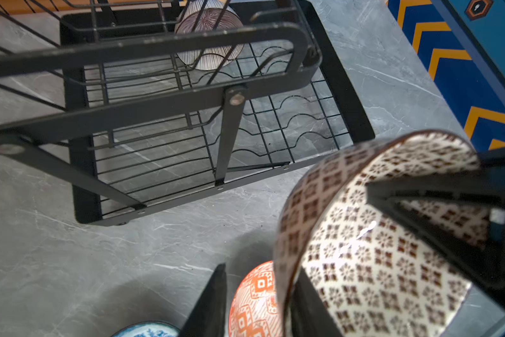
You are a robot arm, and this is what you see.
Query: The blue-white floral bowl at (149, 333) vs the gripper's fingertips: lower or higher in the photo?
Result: Lower.
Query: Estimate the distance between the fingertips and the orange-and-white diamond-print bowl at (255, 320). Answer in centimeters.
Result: Around 24.2 centimeters.
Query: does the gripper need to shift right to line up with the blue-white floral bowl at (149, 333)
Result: No.
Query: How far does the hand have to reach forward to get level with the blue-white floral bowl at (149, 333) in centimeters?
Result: Around 7.5 centimeters.
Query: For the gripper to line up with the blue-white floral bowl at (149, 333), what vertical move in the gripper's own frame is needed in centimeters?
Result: Down by 20.2 centimeters.
